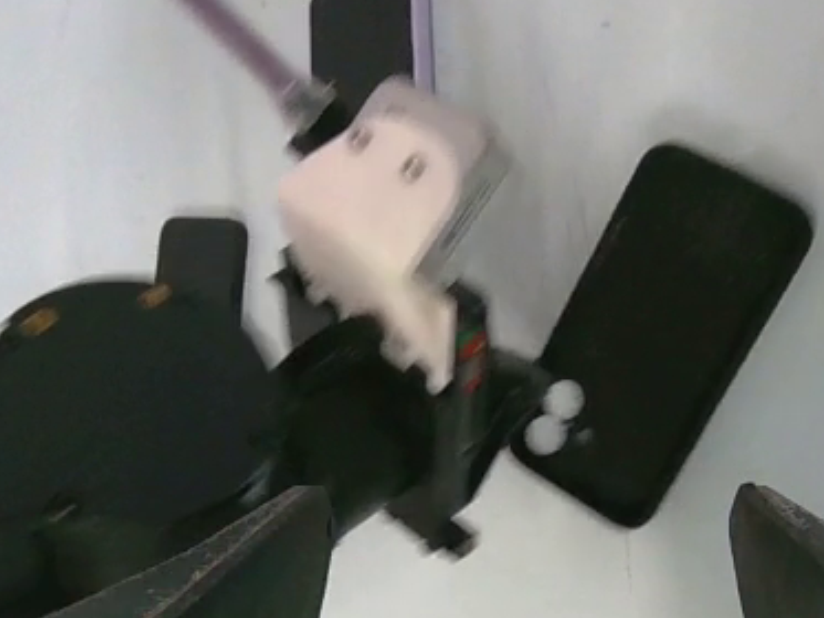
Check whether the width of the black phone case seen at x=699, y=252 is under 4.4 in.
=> Yes.
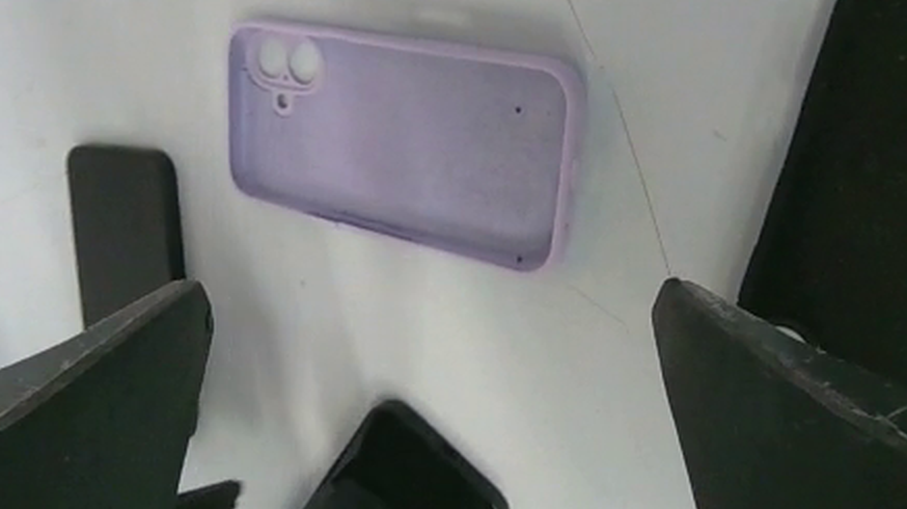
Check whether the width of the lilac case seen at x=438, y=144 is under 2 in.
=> No.
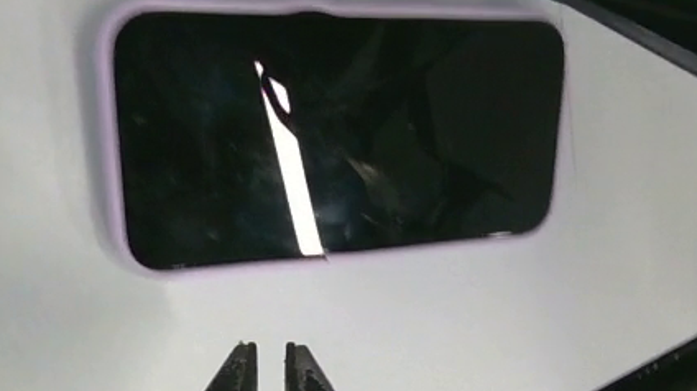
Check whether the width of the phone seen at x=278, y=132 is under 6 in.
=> Yes.
